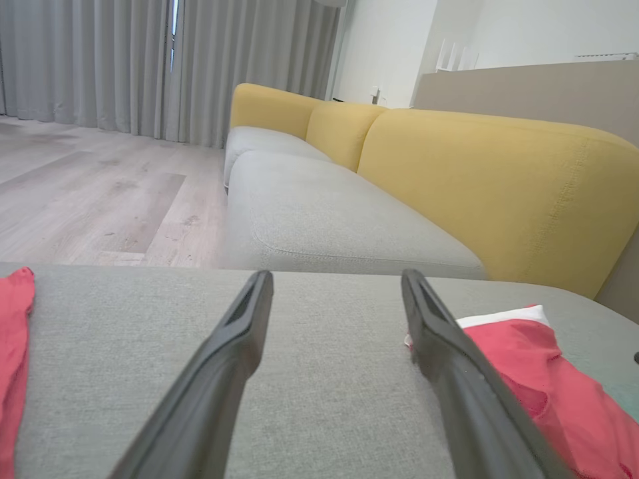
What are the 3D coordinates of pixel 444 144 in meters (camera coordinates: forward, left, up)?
(1.031, -0.400, 0.305)

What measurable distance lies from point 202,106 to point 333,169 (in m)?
2.480

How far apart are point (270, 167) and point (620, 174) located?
944mm

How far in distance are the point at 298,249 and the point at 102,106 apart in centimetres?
338.6

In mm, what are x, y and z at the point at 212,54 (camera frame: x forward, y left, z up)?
(3154, 1001, 1740)

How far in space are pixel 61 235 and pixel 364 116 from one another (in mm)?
1400

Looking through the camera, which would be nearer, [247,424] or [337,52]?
[247,424]

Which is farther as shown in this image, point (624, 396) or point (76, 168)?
point (76, 168)

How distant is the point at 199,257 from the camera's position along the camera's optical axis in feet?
3.908

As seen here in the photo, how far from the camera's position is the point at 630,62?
80.6cm

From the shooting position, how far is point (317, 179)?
1.042 meters

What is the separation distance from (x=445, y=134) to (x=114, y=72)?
10.515ft

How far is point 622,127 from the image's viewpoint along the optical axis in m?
0.811

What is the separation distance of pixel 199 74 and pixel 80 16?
1.011 m

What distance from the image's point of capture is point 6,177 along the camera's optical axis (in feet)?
5.073

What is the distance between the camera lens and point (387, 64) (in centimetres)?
214.9

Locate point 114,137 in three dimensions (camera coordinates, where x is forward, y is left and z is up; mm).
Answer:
(2918, 1780, 890)

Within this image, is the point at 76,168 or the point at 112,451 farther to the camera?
the point at 76,168

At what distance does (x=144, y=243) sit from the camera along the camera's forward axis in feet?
3.966

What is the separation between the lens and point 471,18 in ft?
5.679

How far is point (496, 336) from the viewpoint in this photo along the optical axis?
0.876ft

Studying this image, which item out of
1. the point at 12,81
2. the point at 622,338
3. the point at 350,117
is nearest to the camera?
the point at 622,338

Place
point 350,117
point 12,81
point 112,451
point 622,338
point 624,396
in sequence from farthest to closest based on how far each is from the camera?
point 12,81 > point 350,117 > point 622,338 > point 624,396 > point 112,451
